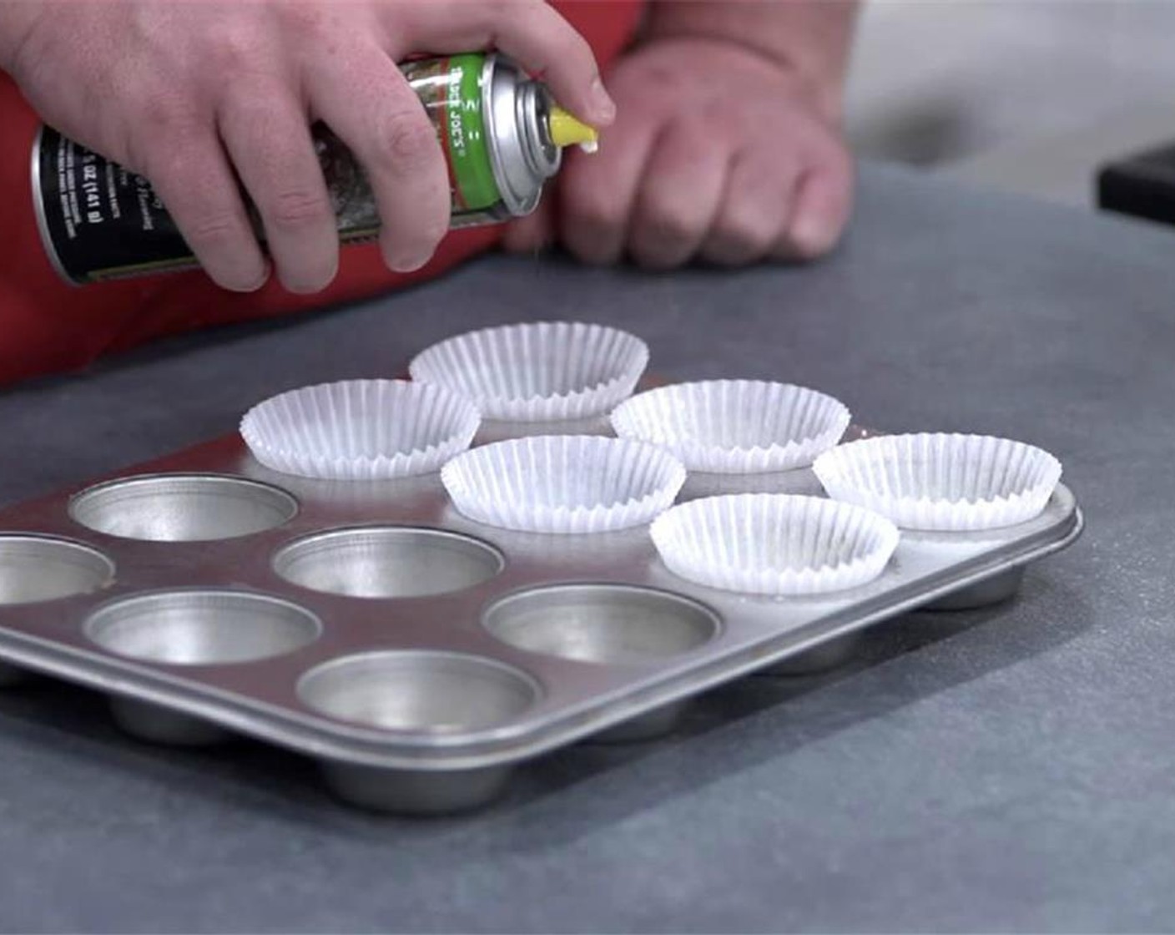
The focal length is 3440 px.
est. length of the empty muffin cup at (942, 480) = 74 millimetres
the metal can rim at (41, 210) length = 51 millimetres
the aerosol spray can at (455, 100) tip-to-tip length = 177 millimetres
